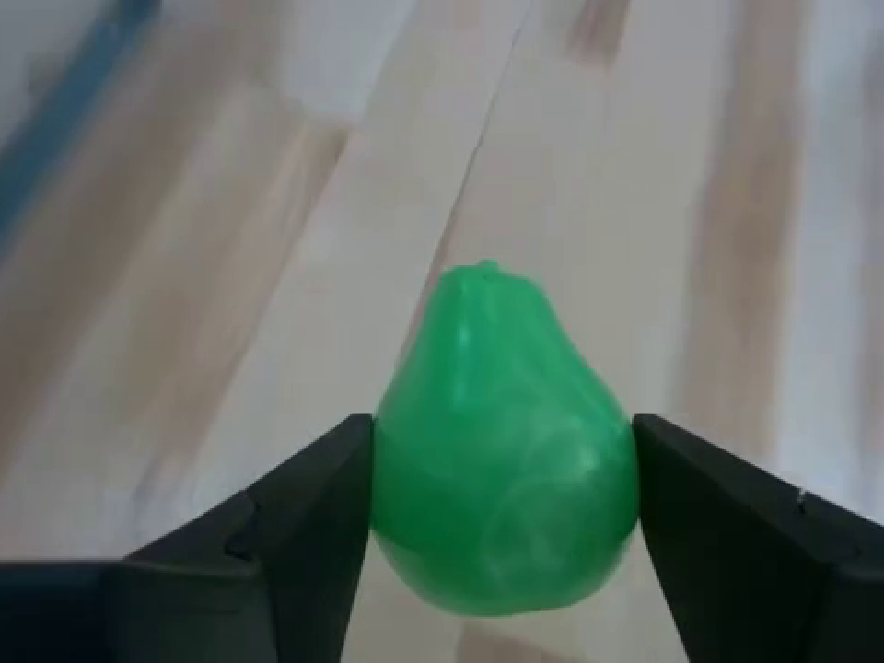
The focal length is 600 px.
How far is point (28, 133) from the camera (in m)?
0.191
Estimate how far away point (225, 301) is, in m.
0.186
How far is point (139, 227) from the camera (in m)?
0.188
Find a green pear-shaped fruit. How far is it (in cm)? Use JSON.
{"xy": [503, 488], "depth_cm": 9.0}
